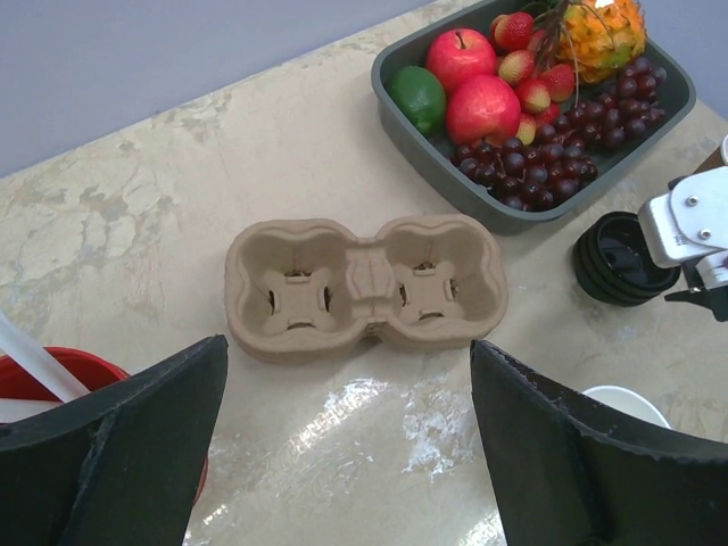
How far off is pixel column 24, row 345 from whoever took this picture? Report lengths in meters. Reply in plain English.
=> The z-distance from the camera to pixel column 24, row 345 is 0.200 m.
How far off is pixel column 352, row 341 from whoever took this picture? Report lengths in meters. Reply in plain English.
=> The z-distance from the camera to pixel column 352, row 341 is 0.321 m.
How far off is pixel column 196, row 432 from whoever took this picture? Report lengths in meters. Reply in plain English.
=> The z-distance from the camera to pixel column 196, row 432 is 0.120 m.
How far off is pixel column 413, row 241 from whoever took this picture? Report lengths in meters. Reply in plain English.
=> The z-distance from the camera to pixel column 413, row 241 is 0.367 m.
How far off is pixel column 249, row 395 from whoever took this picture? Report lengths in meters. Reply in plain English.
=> The z-distance from the camera to pixel column 249, row 395 is 0.365 m.
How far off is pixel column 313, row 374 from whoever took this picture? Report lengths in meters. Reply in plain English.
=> The z-distance from the camera to pixel column 313, row 374 is 0.378 m.
